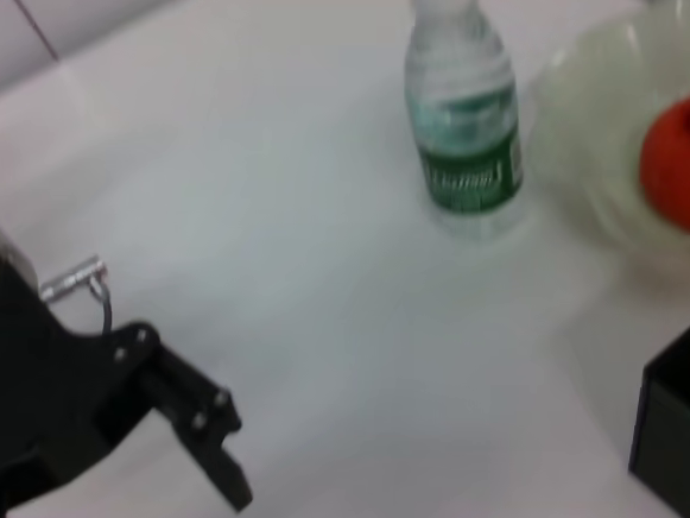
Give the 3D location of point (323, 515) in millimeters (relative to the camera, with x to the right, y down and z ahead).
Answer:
(-11, 131, 371)

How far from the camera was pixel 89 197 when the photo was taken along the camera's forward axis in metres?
0.579

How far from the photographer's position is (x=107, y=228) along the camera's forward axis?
1.809 ft

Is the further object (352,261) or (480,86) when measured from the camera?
(352,261)

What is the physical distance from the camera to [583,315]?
0.406 metres

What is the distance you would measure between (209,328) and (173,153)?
7.38 inches

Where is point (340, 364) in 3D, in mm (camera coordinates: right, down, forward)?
(-3, 62, 424)

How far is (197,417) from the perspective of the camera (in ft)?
0.779

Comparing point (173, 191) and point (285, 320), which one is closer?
point (285, 320)

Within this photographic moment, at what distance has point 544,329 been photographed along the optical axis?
40.6 cm

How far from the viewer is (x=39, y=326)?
0.257m

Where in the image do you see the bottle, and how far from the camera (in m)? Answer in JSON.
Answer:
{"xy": [464, 122], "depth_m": 0.385}

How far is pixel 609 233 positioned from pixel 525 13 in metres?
0.253

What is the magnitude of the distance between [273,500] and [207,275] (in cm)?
17.3

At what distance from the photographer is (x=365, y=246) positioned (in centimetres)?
47.7

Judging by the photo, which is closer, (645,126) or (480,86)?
(480,86)

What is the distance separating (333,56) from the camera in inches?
24.45

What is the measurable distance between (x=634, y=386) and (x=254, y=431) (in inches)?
8.12
